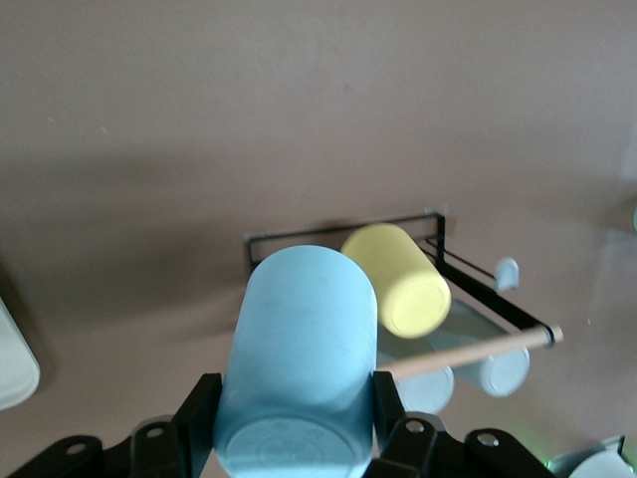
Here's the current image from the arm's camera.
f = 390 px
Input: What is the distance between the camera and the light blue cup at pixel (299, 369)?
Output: Approx. 125 mm.
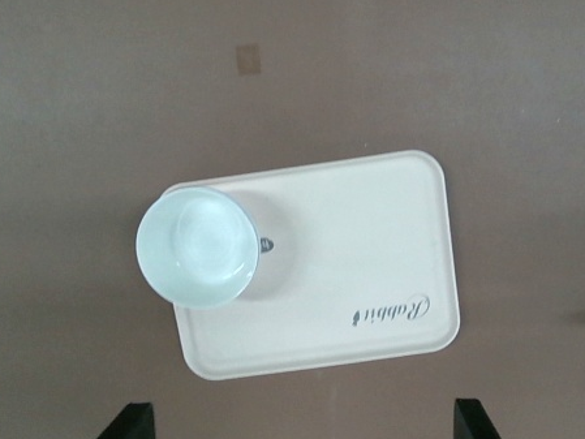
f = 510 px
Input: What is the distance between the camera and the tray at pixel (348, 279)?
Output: Approx. 544 mm.
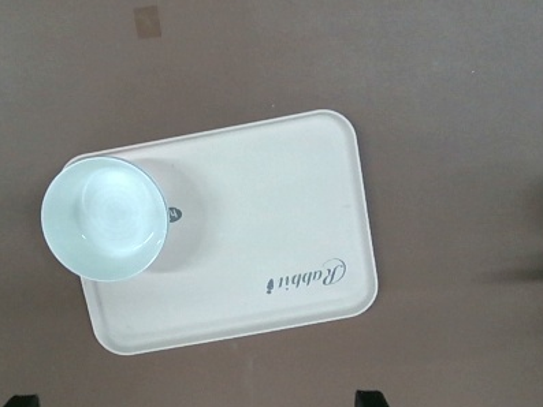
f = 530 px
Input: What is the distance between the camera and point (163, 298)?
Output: Approx. 560 mm.
